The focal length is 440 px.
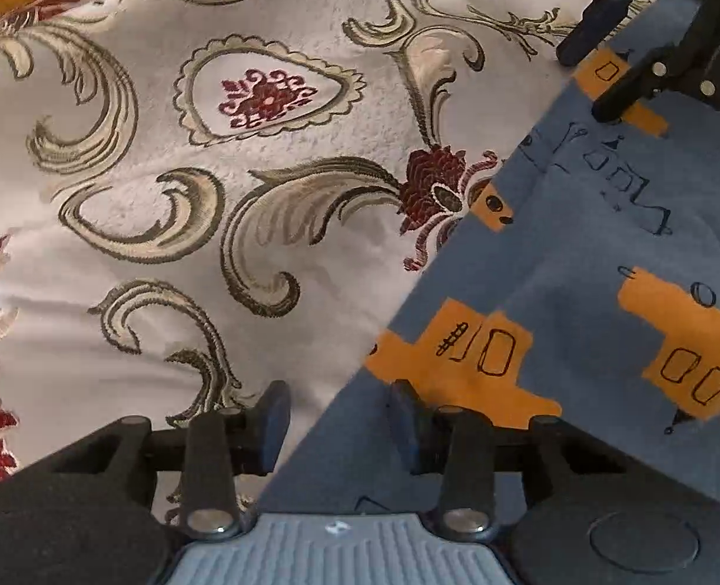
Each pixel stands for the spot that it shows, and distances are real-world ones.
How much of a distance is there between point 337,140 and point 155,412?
12.0cm

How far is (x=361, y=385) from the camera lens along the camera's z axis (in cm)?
14.7

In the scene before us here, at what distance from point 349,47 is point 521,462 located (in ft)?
0.590

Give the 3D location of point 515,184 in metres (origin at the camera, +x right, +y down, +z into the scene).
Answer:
(0.067, -0.046, 0.175)

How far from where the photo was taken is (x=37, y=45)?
12.7 cm

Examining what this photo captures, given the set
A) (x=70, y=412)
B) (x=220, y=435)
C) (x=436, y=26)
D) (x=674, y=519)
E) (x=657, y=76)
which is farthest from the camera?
(x=436, y=26)

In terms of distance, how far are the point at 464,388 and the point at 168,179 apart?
0.421 feet

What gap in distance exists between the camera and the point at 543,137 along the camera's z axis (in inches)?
7.20

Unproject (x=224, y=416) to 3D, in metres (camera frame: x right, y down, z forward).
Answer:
(-0.031, 0.029, 0.094)

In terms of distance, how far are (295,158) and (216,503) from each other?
0.127 meters

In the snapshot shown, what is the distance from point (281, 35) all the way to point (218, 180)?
0.081 meters

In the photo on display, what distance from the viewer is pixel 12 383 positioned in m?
0.108

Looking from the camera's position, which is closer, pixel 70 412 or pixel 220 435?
pixel 220 435

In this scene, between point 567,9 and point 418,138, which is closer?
point 418,138

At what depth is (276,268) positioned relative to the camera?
5.95 inches

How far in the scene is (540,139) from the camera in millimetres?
183

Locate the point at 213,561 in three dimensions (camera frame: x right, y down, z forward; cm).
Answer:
(-1.9, 3.6, 4.7)

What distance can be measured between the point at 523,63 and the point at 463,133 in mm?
69

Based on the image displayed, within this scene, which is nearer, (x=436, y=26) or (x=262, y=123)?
(x=262, y=123)

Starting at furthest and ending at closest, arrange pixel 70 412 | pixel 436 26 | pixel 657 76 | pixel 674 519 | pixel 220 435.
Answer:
1. pixel 436 26
2. pixel 657 76
3. pixel 70 412
4. pixel 220 435
5. pixel 674 519

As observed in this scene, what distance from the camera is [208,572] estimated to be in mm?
45

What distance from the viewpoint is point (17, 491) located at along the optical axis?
5.1cm

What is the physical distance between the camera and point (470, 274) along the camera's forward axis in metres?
0.162
